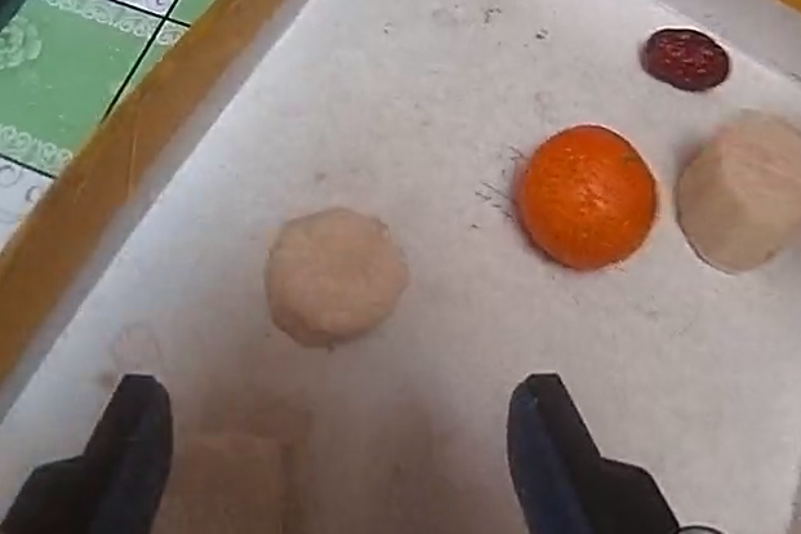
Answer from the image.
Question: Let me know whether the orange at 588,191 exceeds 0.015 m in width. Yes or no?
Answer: Yes.

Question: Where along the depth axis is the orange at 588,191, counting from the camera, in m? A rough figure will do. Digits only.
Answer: 0.18

